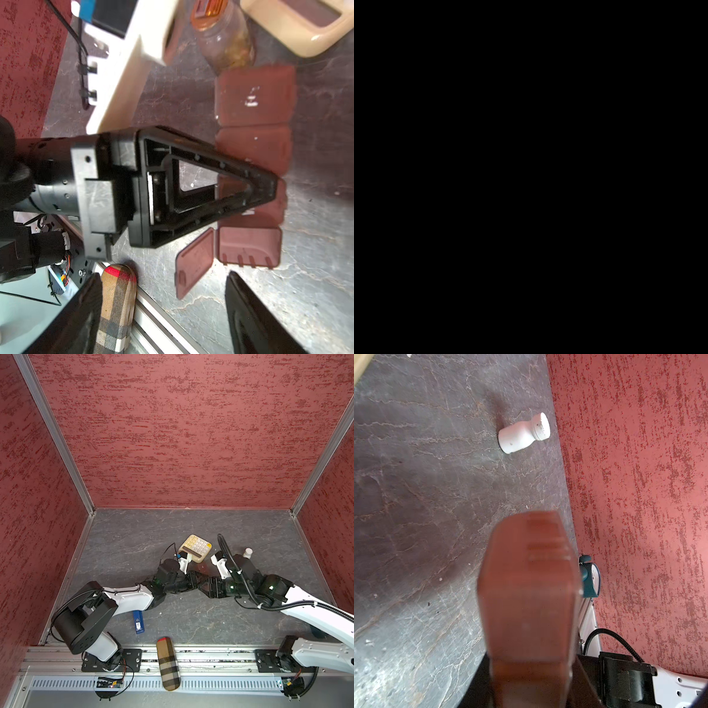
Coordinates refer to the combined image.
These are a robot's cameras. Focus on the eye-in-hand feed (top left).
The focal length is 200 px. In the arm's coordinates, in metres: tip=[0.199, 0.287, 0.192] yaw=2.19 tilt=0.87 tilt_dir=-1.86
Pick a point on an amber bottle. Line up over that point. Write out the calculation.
Amber bottle: pixel (225, 39)
Where the gripper would land: (178, 275)
Error right in the picture ≈ 0.011 m
Error up in the picture ≈ 0.193 m
Picture right, in the arm's axes = (cos(yaw), sin(yaw)) = (cos(2.19), sin(2.19)) = (-0.580, 0.814)
Picture up, in the arm's axes = (-sin(yaw), cos(yaw)) = (-0.814, -0.580)
Move = error right * picture right + error up * picture up = 0.011 * (-0.580, 0.814) + 0.193 * (-0.814, -0.580) = (-0.163, -0.103) m
New position = tip + move = (0.199, 0.287) + (-0.163, -0.103) = (0.036, 0.184) m
Length of the move = sqrt((-0.163)^2 + (-0.103)^2) = 0.193 m
Lined up already (within 0.02 m)? 0.193 >= 0.02, so no
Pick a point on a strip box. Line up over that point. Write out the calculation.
Strip box: pixel (252, 101)
Where the gripper would land: (178, 275)
Error right in the picture ≈ 0.043 m
Error up in the picture ≈ 0.087 m
Picture right, in the arm's axes = (cos(yaw), sin(yaw)) = (cos(2.19), sin(2.19)) = (-0.580, 0.814)
Picture up, in the arm's axes = (-sin(yaw), cos(yaw)) = (-0.814, -0.580)
Move = error right * picture right + error up * picture up = 0.043 * (-0.580, 0.814) + 0.087 * (-0.814, -0.580) = (-0.096, -0.015) m
New position = tip + move = (0.199, 0.287) + (-0.096, -0.015) = (0.103, 0.272) m
Length of the move = sqrt((-0.096)^2 + (-0.015)^2) = 0.097 m
Lined up already (within 0.02 m)? 0.097 >= 0.02, so no
